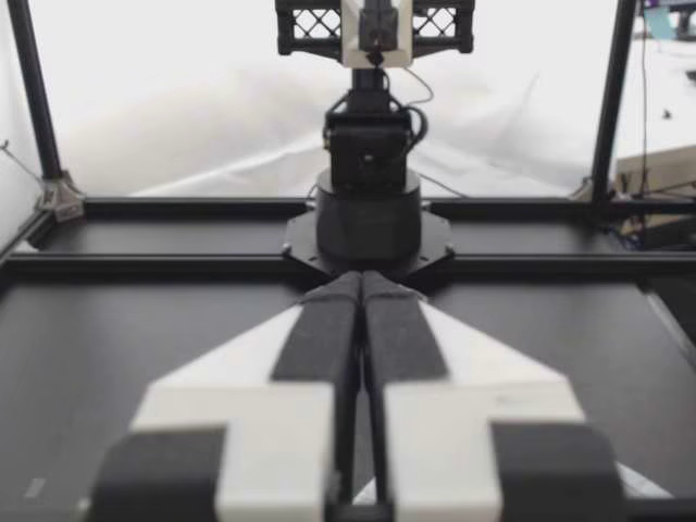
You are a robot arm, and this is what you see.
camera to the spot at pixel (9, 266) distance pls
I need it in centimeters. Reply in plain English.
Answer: Relative to the camera, the spot at pixel (9, 266) sits at a depth of 79.4 centimeters.
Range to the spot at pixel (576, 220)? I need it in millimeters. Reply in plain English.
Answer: From where the picture was taken, the spot at pixel (576, 220) is about 928 millimeters away.
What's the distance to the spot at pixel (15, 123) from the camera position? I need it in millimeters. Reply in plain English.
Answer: The spot at pixel (15, 123) has a depth from the camera of 877 millimeters.
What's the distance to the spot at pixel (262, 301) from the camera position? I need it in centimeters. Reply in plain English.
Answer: The spot at pixel (262, 301) appears at a camera distance of 74.6 centimeters.
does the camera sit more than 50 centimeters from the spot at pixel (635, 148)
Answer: Yes.
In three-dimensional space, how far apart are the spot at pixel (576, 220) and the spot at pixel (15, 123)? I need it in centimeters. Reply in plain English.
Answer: Measured point to point, the spot at pixel (576, 220) and the spot at pixel (15, 123) are 73.7 centimeters apart.
